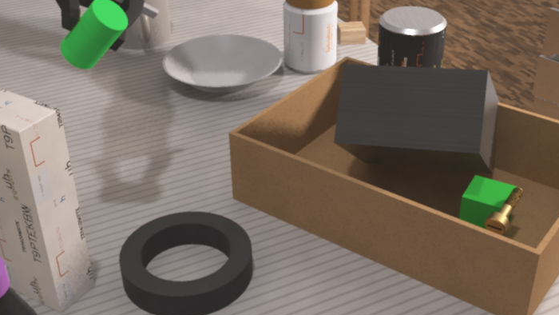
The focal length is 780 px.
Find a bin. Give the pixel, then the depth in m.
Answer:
(418,117), 0.679 m

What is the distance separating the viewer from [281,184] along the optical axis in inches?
28.05

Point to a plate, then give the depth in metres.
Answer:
(222, 62), 1.010 metres

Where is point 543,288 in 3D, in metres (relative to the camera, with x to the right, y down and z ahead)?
(0.214, 0.106, 0.625)

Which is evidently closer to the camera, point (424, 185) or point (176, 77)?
point (424, 185)

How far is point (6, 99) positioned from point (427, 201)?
39.2 centimetres

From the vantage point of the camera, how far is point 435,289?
0.652 metres

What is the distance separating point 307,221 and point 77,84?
1.334ft

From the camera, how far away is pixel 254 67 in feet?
3.271

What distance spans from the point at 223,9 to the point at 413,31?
1.372 ft

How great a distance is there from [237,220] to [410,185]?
0.177 meters

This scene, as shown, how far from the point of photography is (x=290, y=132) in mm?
804

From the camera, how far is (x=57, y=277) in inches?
24.44

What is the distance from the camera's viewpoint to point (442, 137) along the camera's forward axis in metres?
0.668

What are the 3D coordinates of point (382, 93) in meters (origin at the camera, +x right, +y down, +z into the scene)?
(0.091, -0.057, 0.694)

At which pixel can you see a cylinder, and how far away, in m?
[93,33], 0.622 m

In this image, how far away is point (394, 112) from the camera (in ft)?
2.253

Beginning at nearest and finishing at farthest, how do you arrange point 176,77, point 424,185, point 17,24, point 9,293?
point 9,293 → point 424,185 → point 176,77 → point 17,24

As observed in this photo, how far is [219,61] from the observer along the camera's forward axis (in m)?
1.014

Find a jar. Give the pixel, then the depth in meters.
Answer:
(310, 26), 0.949 meters
